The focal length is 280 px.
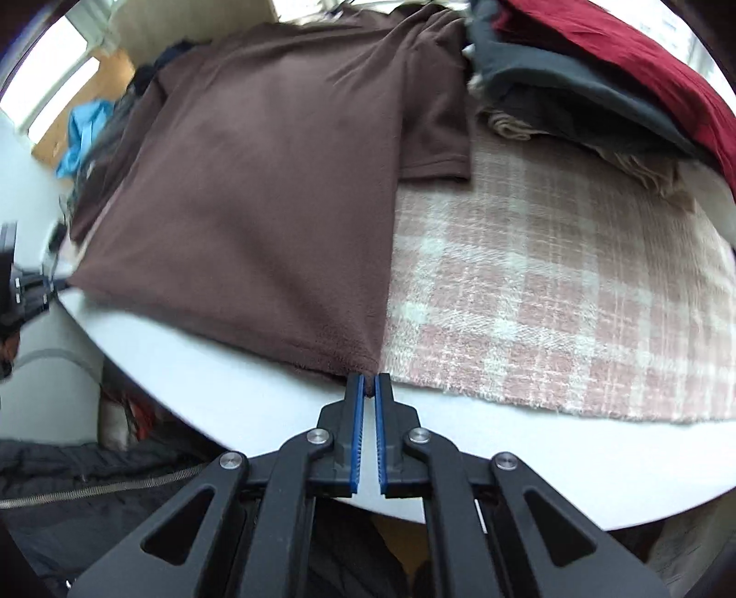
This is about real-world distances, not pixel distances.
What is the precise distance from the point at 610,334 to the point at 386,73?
0.823 feet

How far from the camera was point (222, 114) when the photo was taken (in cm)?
22.2

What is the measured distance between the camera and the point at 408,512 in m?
0.11

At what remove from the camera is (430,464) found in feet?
0.22

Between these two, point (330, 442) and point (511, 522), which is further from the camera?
point (330, 442)

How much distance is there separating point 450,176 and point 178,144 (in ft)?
0.98

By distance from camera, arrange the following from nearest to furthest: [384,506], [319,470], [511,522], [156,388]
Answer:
[511,522] < [319,470] < [384,506] < [156,388]

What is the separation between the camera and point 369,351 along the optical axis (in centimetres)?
13.4

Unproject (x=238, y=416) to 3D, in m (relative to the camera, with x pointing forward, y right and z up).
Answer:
(0.142, -0.075, -0.063)

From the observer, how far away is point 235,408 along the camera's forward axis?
14.4 cm

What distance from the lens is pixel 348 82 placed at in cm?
19.0

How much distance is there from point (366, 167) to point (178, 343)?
6.95 inches

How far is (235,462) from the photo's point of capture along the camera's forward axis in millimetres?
63

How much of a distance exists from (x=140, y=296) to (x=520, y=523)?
277 millimetres

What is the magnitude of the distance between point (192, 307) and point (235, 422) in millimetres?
84

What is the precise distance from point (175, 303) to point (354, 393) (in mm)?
155

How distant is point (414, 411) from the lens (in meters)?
0.09

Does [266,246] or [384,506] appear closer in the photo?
[384,506]

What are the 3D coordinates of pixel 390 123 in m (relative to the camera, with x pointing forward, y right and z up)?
(0.165, 0.015, 0.126)

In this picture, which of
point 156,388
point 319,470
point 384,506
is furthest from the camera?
point 156,388

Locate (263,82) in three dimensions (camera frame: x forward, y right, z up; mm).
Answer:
(222, -114, 246)

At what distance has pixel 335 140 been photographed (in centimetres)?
17.5

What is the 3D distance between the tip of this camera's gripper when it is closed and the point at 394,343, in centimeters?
2.4

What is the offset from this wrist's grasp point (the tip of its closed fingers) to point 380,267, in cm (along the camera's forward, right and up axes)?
(1.7, 0.6, 5.7)

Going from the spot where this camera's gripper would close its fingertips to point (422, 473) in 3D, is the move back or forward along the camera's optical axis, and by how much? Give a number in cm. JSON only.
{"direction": "back", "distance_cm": 6.2}

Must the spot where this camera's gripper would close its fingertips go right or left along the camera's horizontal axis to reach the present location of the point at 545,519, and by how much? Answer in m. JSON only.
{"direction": "right", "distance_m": 0.044}

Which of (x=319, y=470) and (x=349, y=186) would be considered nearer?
(x=319, y=470)
